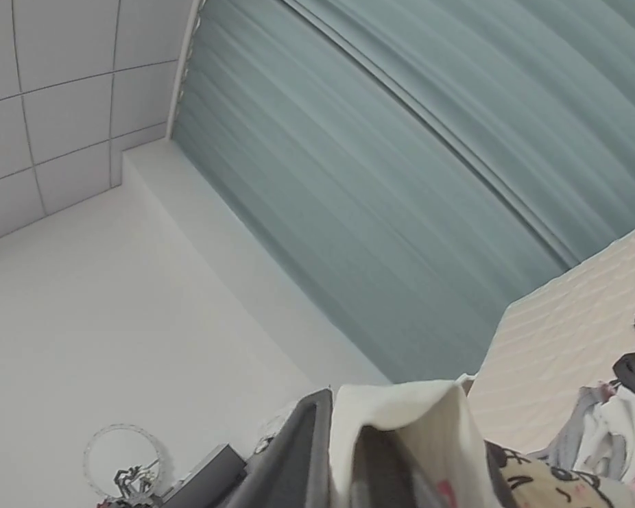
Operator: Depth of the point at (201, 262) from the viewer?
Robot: ~250.5 cm
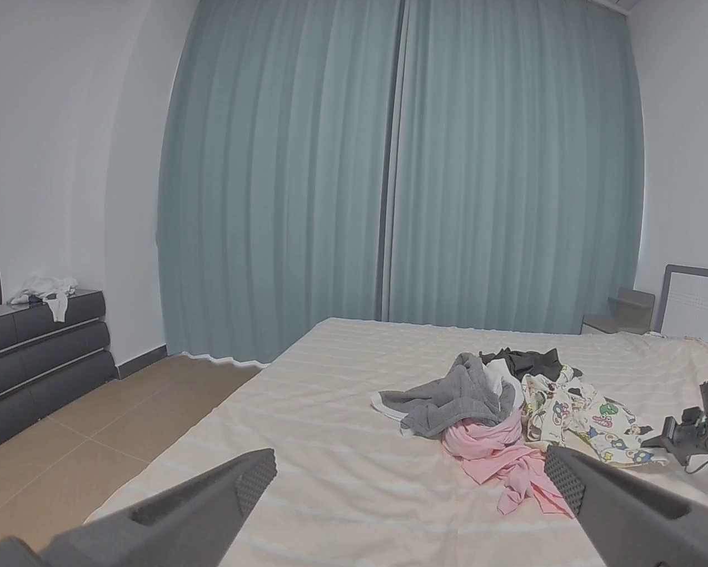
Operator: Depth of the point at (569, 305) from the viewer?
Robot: ~148.9 cm
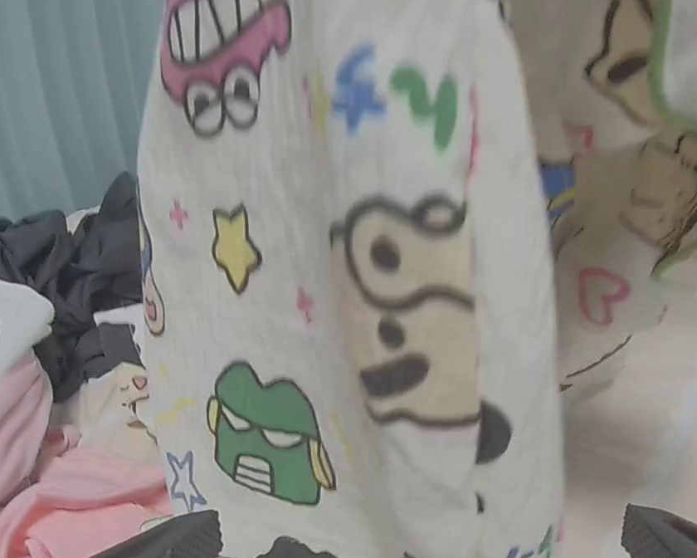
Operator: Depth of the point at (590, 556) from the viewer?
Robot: ~16.1 cm
